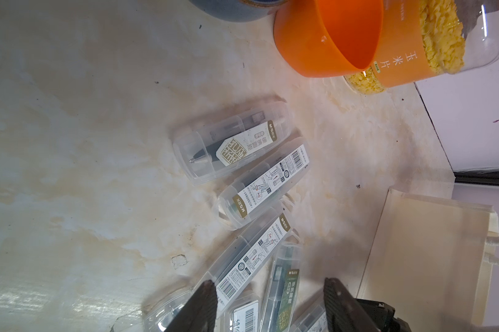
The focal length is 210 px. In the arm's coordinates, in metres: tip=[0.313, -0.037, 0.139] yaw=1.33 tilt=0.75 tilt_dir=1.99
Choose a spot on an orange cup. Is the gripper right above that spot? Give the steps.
Orange cup: at (326, 32)
Going straight down, the gripper lands at: (188, 230)
Gap right in the image ≈ 0.096 m
Gap up in the image ≈ 0.167 m
Image right, in the arm's axes = (cos(yaw), sin(yaw)) = (cos(1.33), sin(1.33)) = (0.238, 0.971)
Image up, in the arm's axes = (-sin(yaw), cos(yaw)) = (-0.971, 0.238)
Move = gap right · image right + gap up · image up = 0.096 · (0.238, 0.971) + 0.167 · (-0.971, 0.238) = (-0.139, 0.133) m
Target = tip + move = (0.313, -0.037) + (-0.139, 0.133) = (0.174, 0.096) m
Length of the move = √((-0.139)² + 0.133²) = 0.192 m
Lined up (within 0.02 m)? 0.192 ≥ 0.02, so no
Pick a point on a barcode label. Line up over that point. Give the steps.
Barcode label: at (295, 154)
Going straight down, the gripper lands at: (188, 230)
Gap right in the image ≈ 0.119 m
Gap up in the image ≈ 0.070 m
Image right, in the arm's axes = (cos(yaw), sin(yaw)) = (cos(1.33), sin(1.33)) = (0.238, 0.971)
Image up, in the arm's axes = (-sin(yaw), cos(yaw)) = (-0.971, 0.238)
Move = gap right · image right + gap up · image up = 0.119 · (0.238, 0.971) + 0.070 · (-0.971, 0.238) = (-0.040, 0.132) m
Target = tip + move = (0.313, -0.037) + (-0.040, 0.132) = (0.273, 0.095) m
Length of the move = √((-0.040)² + 0.132²) = 0.138 m
Already lined up (within 0.02 m)? 0.138 ≥ 0.02, so no
